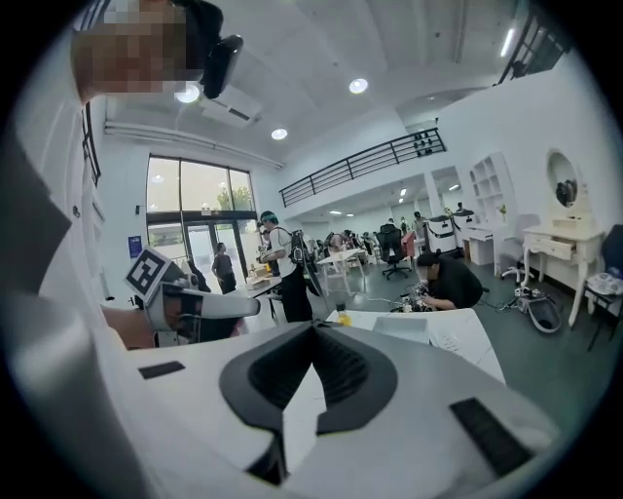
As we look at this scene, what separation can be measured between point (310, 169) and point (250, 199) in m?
2.431

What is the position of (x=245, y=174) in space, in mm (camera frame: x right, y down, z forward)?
(-2506, -2696, 4952)

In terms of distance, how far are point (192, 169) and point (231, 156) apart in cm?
133.4

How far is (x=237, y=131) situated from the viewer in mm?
3492

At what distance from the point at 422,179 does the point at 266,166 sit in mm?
5536

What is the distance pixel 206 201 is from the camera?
3.719 meters

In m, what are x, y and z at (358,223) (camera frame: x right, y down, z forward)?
(1.821, -0.895, 5.588)

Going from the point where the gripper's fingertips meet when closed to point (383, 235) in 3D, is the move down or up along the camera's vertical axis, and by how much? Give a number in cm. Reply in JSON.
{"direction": "up", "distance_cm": 27.6}

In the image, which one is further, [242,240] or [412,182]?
[242,240]

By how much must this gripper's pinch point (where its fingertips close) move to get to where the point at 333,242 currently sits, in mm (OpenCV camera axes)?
(536, -160, 3551)

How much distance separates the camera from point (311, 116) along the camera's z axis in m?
3.687

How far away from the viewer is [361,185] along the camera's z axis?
13.746 ft

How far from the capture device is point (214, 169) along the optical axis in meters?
3.941

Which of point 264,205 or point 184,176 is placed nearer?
point 184,176

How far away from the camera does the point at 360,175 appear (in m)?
4.148

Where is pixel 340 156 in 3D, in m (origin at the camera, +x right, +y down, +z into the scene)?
(0.918, -2.965, 4.361)

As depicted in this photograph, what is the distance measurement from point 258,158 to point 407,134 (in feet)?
16.182

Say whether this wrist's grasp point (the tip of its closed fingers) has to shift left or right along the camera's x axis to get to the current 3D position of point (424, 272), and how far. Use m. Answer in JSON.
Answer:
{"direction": "right", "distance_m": 1.134}

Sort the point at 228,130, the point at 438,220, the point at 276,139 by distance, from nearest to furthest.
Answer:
the point at 438,220, the point at 228,130, the point at 276,139

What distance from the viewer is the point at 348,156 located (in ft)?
13.830

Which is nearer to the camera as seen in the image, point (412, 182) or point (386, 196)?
point (412, 182)

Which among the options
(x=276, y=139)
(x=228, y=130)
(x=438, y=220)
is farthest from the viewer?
(x=276, y=139)

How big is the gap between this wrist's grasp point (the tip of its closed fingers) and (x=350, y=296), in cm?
276.5

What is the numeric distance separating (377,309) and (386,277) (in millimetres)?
1202

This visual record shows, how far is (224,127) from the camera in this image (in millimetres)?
3142

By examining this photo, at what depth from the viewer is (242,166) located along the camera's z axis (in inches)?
183.85

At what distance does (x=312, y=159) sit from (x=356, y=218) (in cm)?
279.4
